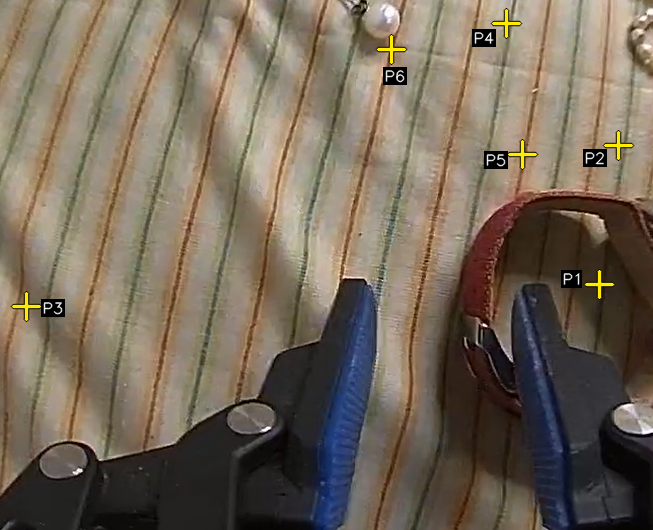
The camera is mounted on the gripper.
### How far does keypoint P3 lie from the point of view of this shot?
The depth is 13.1 cm.

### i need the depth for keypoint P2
The depth is 14.4 cm.

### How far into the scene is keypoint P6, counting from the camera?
13.9 cm or so.

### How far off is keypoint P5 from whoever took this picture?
The camera is 14.1 cm from keypoint P5.

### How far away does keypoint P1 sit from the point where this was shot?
It's about 14.2 cm away.

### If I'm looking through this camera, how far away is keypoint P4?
That's 14.1 cm.

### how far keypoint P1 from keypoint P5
It's about 3.8 cm.

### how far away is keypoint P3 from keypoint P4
I'd say 13.3 cm.

